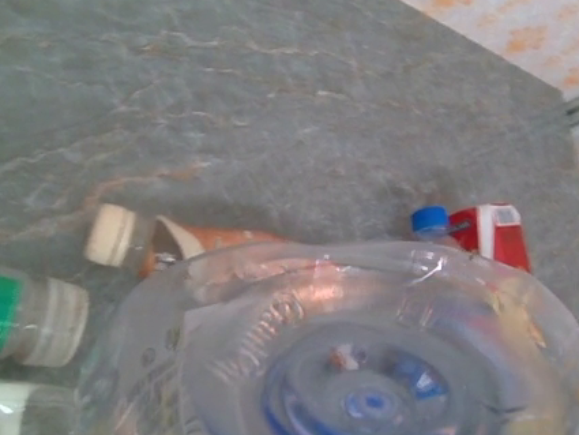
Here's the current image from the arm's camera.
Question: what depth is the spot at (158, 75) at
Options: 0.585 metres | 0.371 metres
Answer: 0.371 metres

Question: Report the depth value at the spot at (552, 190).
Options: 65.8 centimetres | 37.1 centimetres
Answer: 65.8 centimetres

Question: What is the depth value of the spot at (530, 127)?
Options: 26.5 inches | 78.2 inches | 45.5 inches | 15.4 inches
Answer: 26.5 inches

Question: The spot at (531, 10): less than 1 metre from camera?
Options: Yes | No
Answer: Yes

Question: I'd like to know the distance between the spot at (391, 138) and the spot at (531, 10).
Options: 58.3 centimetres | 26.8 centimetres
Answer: 26.8 centimetres

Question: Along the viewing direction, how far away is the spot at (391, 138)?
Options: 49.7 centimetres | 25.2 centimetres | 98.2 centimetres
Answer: 49.7 centimetres

